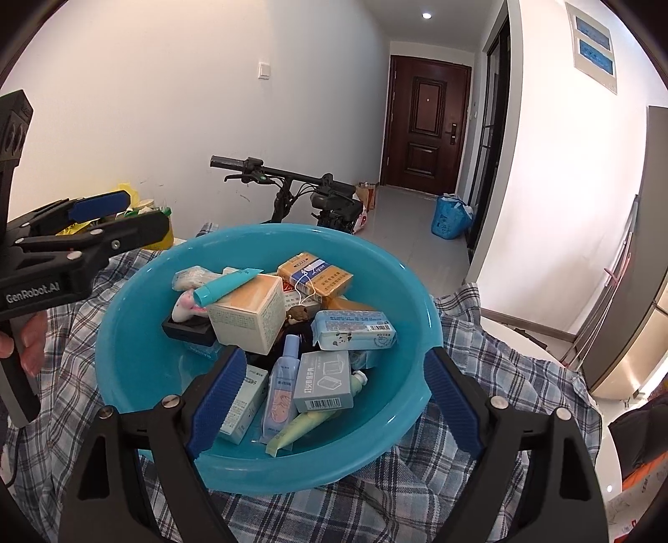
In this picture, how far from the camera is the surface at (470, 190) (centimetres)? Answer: 259.5
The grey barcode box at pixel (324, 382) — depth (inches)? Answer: 7.8
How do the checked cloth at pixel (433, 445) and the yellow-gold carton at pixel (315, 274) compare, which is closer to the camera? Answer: checked cloth
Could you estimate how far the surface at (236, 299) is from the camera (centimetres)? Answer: 22.1
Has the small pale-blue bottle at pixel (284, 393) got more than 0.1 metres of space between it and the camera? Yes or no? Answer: yes
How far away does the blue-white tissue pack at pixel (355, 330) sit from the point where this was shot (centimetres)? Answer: 23.6
